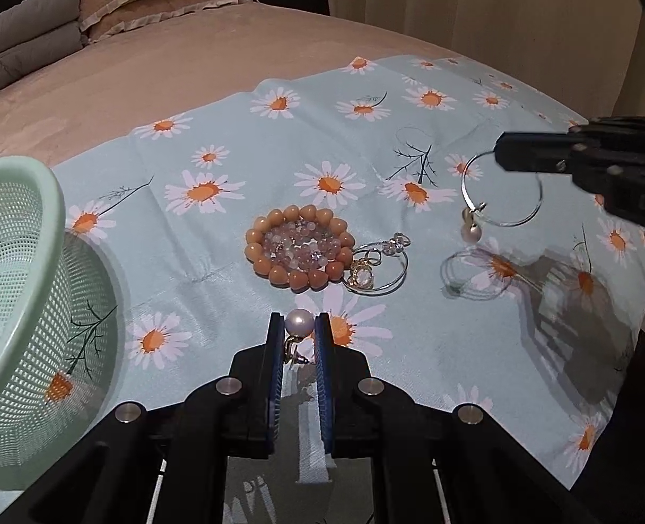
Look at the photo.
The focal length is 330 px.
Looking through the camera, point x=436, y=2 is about 94 cm away.
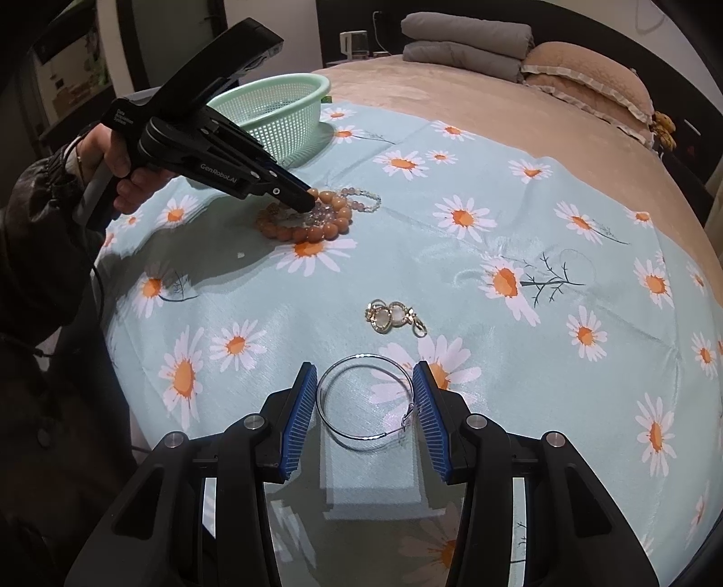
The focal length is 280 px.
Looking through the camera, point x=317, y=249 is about 20 cm away.
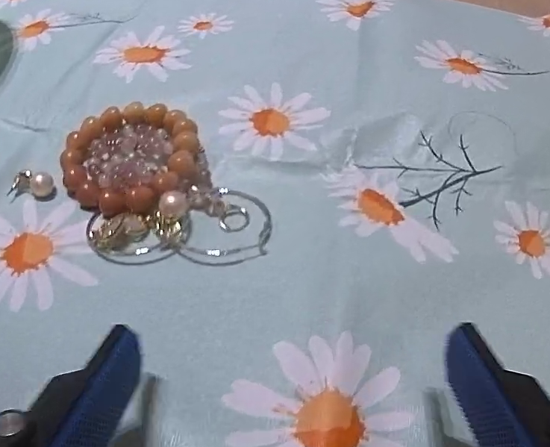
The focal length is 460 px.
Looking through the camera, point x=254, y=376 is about 14 cm away.
